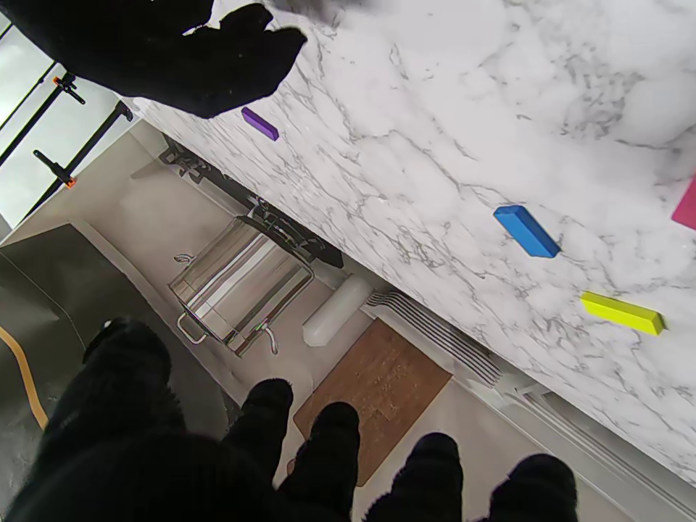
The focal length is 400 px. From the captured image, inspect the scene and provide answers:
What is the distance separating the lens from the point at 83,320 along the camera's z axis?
0.843m

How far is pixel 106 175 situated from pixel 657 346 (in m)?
1.142

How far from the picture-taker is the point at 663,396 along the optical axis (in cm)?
36.3

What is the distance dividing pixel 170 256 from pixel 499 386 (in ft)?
2.471

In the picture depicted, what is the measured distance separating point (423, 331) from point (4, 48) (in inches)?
210.43

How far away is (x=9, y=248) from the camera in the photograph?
976mm

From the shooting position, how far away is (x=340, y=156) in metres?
0.370

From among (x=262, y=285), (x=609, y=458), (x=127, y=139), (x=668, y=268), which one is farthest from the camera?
(x=127, y=139)

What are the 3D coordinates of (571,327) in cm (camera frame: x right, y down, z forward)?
(19.1, 5.8, 36.5)

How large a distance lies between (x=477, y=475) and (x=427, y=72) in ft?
1.978

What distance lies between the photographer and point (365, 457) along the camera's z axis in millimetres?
643

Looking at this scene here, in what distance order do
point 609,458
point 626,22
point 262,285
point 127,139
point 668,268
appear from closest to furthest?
point 626,22 < point 668,268 < point 609,458 < point 262,285 < point 127,139

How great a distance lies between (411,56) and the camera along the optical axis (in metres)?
0.204

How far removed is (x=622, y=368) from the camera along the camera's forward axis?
371mm

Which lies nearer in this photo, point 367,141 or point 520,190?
point 520,190

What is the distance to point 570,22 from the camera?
144 millimetres

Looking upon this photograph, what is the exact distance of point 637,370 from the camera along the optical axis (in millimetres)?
353

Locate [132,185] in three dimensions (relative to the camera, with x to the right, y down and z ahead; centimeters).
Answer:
(-59.0, -20.8, 102.9)

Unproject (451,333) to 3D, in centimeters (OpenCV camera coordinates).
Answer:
(17.3, 12.4, 69.9)

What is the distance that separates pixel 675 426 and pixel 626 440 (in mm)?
188

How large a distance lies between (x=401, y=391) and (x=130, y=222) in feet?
2.605

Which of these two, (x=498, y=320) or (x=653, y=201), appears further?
(x=498, y=320)

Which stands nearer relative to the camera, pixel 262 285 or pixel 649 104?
pixel 649 104
